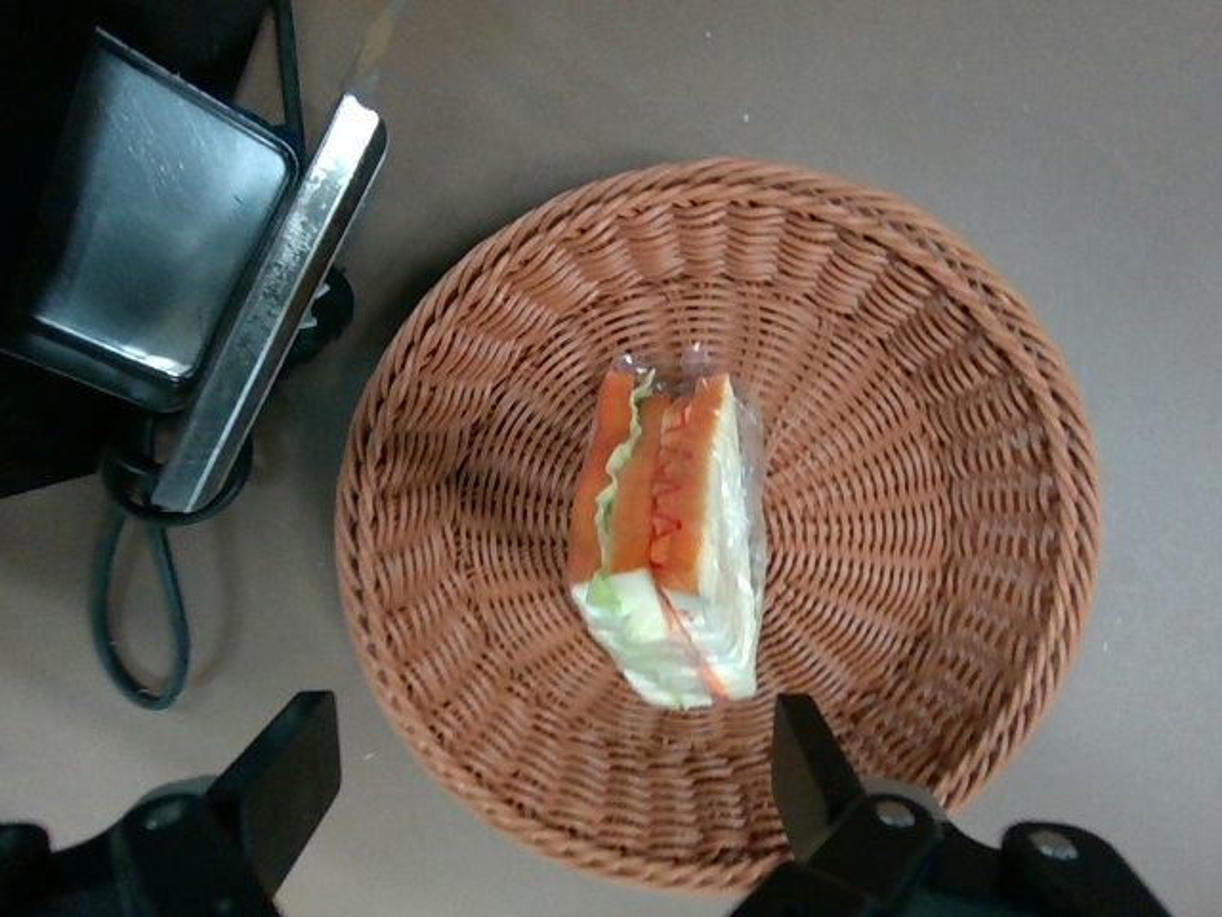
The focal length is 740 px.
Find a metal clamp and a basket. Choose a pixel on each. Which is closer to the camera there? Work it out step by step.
Metal clamp: at (266, 308), depth ≈ 24.5 cm
Basket: at (919, 381), depth ≈ 30.9 cm
Depths: 24.5 < 30.9
Closer to the camera: metal clamp
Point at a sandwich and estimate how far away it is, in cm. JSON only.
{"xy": [669, 535], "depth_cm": 21.3}
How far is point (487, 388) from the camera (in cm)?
31.3
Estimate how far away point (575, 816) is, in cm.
31.9
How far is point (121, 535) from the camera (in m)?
0.346
